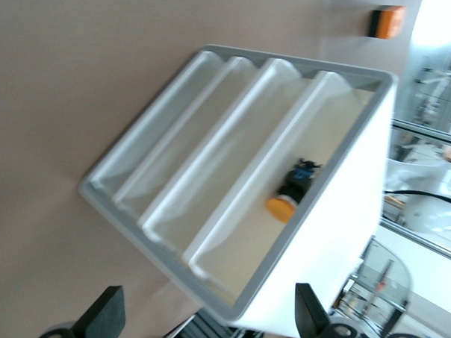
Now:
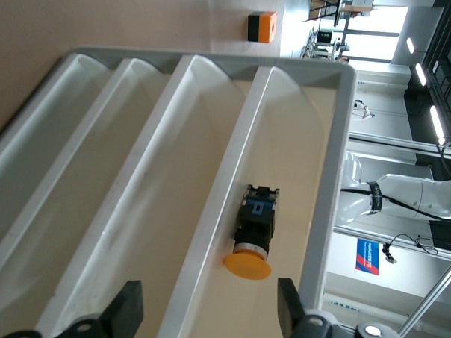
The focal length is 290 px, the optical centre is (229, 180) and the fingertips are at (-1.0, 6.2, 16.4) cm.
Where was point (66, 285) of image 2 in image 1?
[166, 192]
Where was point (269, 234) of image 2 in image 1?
[301, 194]
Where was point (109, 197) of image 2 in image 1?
[199, 146]
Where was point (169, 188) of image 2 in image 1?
[243, 148]
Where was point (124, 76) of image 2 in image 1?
[229, 68]
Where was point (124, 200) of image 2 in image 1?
[209, 149]
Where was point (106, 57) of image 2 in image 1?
[224, 53]
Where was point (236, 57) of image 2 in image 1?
[310, 61]
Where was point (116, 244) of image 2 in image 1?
[200, 175]
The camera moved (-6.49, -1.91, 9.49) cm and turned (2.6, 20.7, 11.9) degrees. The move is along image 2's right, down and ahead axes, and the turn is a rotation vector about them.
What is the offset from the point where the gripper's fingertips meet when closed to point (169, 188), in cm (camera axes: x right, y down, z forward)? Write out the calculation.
Same point in image 1: (243, 148)
Lens distortion: small
Corrected for the turn = (243, 148) rotated by (-2.6, -20.7, -11.9) degrees = (130, 169)
Parallax in x = 130 − 169 = -39 px
Pixels from centre = 130 − 229 = -99 px
Depth = (focal length × move right − pixels from centre × move ahead) ÷ parallax = (290 × (-6.49) − (-99) × 9.49) ÷ (-39) = (-1882.1 − (-939.51)) ÷ (-39) = -942.59 ÷ (-39) = 24.2 cm
Right of the camera = (x − centre x) × depth ÷ focal length = (169 − 229) × 24.2 ÷ 290 = -5.0 cm
Down from the camera = (y − centre y) × depth ÷ focal length = (188 − 180) × 24.2 ÷ 290 = 0.7 cm
From the fingertips = (right, down, depth) − fingertips = (-5.0, 0.7, 24.2) − (-1.0, 6.2, 16.4) = (-4.0, -5.5, 7.8) cm
Between the fingers? no
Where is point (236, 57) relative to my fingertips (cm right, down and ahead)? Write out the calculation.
Same point in image 1: (310, 61)
Lens distortion: small
Corrected for the turn = (310, 61) rotated by (-2.6, -20.7, -11.9) degrees = (180, 75)
Parallax in x = 180 − 236 = -56 px
Pixels from centre = 180 − 229 = -49 px
Depth = (focal length × move right − pixels from centre × move ahead) ÷ parallax = (290 × (-6.49) − (-49) × 9.49) ÷ (-56) = (-1882.1 − (-465.01)) ÷ (-56) = -1417.09 ÷ (-56) = 25.3 cm
Right of the camera = (x − centre x) × depth ÷ focal length = (236 − 229) × 25.3 ÷ 290 = 0.6 cm
Down from the camera = (y − centre y) × depth ÷ focal length = (57 − 180) × 25.3 ÷ 290 = -10.7 cm
From the fingertips = (right, down, depth) − fingertips = (0.6, -10.7, 25.3) − (-1.0, 6.2, 16.4) = (1.6, -16.9, 8.9) cm
Between the fingers? no
